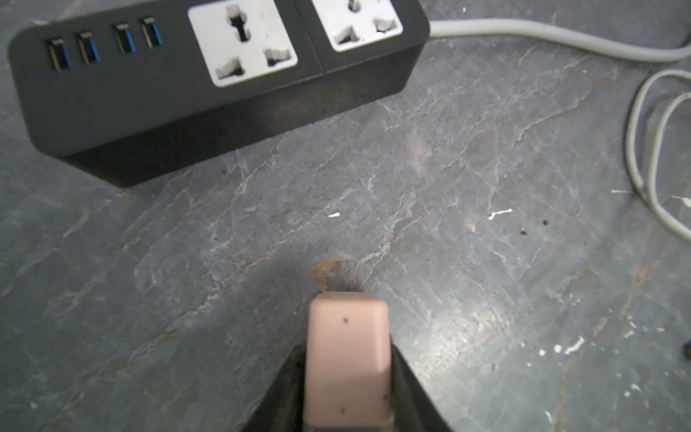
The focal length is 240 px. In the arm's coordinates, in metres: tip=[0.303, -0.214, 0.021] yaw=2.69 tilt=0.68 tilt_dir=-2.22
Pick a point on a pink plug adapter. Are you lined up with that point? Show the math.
Pink plug adapter: pixel (347, 337)
Spot straight below the gripper: (343, 355)
Error right in the picture ≈ -0.002 m
Error up in the picture ≈ 0.011 m
Picture right, in the arm's axes = (cos(yaw), sin(yaw)) = (cos(2.69), sin(2.69)) = (-0.900, 0.436)
Picture up, in the arm's axes = (-sin(yaw), cos(yaw)) = (-0.436, -0.900)
Move = error right × picture right + error up × picture up = -0.002 × (-0.900, 0.436) + 0.011 × (-0.436, -0.900) = (-0.003, -0.011) m
Target = tip + move = (0.303, -0.214) + (-0.003, -0.011) = (0.300, -0.225) m
Length of the move = √((-0.003)² + (-0.011)²) = 0.011 m
Lined up (within 0.02 m)? 0.011 < 0.02, so yes
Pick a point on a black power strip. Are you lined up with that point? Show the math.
Black power strip: pixel (209, 75)
Spot straight below the gripper: (343, 355)
Error right in the picture ≈ -0.055 m
Error up in the picture ≈ 0.099 m
Picture right, in the arm's axes = (cos(yaw), sin(yaw)) = (cos(2.69), sin(2.69)) = (-0.900, 0.436)
Picture up, in the arm's axes = (-sin(yaw), cos(yaw)) = (-0.436, -0.900)
Move = error right × picture right + error up × picture up = -0.055 × (-0.900, 0.436) + 0.099 × (-0.436, -0.900) = (0.006, -0.113) m
Target = tip + move = (0.303, -0.214) + (0.006, -0.113) = (0.309, -0.327) m
Length of the move = √(0.006² + (-0.113)²) = 0.113 m
Lined up (within 0.02 m)? 0.113 ≥ 0.02, so no
